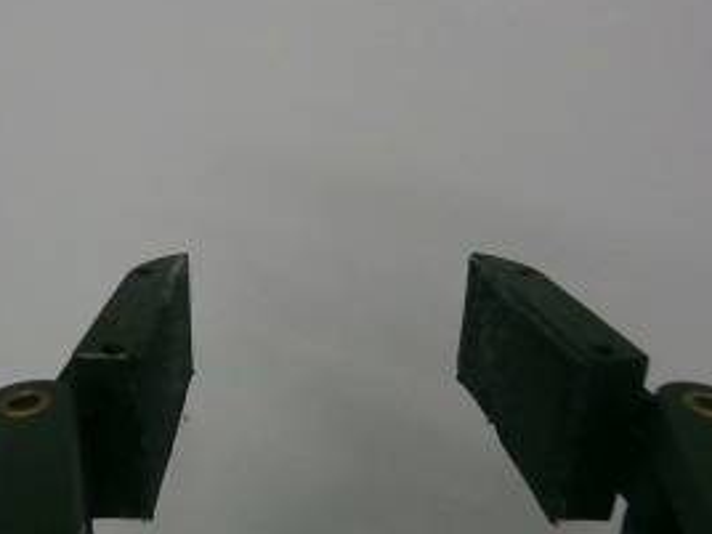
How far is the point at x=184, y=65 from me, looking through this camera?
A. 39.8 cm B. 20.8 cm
B
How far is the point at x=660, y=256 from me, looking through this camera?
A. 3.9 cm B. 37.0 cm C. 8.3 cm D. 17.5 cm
D
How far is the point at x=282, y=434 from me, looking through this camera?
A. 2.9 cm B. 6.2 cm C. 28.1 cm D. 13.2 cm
D
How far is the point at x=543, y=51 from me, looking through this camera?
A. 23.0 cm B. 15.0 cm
A
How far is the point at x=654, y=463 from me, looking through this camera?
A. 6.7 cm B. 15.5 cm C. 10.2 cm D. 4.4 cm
A
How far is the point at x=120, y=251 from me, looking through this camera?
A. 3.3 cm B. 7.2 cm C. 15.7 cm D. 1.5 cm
C
